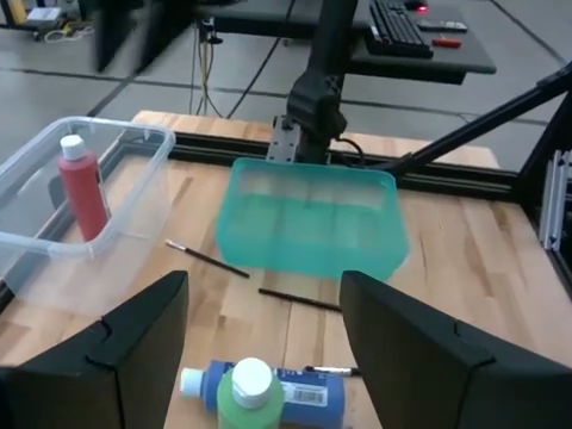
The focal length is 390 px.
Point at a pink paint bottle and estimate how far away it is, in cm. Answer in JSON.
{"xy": [84, 188], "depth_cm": 48.7}
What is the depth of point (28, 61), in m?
3.434
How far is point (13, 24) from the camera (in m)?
3.837
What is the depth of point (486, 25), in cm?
408.7
